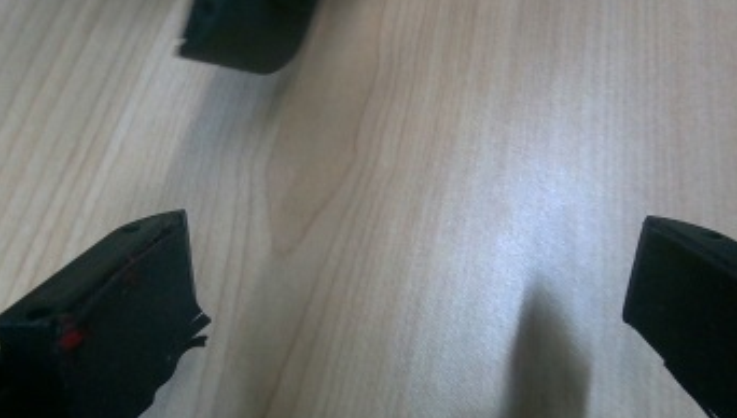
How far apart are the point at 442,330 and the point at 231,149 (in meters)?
0.07

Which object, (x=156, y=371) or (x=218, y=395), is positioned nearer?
(x=156, y=371)

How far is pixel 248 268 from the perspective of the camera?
116 mm

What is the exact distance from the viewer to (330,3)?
148 mm

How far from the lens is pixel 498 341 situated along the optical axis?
111 millimetres

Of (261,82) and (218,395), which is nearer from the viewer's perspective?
(218,395)

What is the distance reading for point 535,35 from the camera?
14.4 cm

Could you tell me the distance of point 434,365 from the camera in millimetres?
108

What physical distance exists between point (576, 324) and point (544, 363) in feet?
0.04

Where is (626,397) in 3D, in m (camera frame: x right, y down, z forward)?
(0.059, 0.043, 0.106)

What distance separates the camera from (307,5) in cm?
9.4

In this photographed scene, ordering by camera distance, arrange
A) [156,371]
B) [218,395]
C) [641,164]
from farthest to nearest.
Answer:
[641,164]
[218,395]
[156,371]

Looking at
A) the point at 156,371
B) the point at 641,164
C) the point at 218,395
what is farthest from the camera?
the point at 641,164

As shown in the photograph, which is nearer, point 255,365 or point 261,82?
point 255,365

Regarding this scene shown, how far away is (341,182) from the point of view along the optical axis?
0.410ft

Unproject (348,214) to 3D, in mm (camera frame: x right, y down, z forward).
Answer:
(-5, 1, 122)

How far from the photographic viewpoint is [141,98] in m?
0.13

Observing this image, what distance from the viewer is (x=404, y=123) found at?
0.13 metres

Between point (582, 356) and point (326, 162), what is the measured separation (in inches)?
3.15

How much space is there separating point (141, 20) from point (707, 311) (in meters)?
0.16

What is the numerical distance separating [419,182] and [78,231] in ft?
0.29

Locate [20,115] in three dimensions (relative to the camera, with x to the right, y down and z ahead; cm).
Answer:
(-9.9, -2.7, 13.1)
